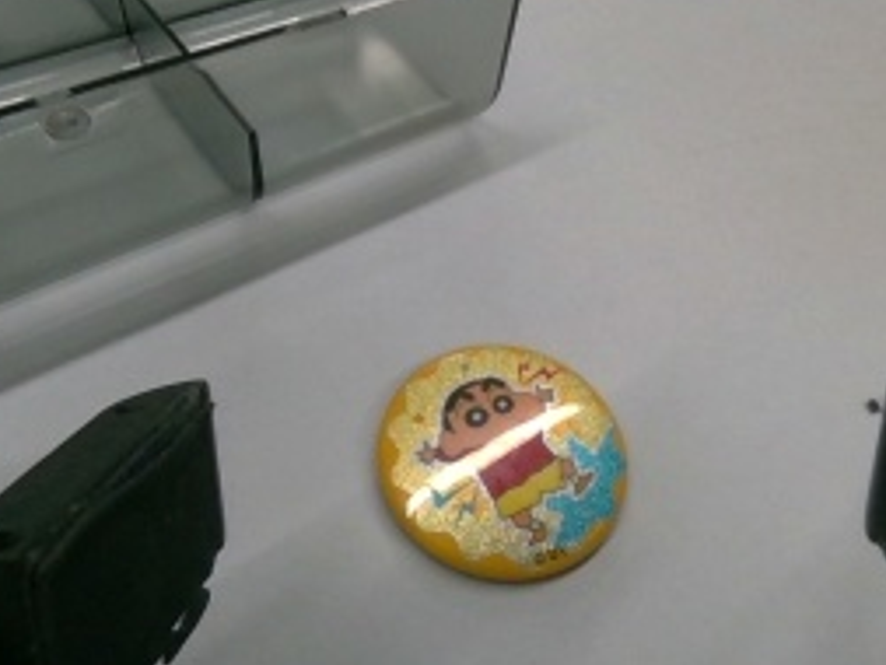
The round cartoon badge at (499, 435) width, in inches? 1.7 in.
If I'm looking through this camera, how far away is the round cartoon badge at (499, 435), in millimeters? 133 mm.
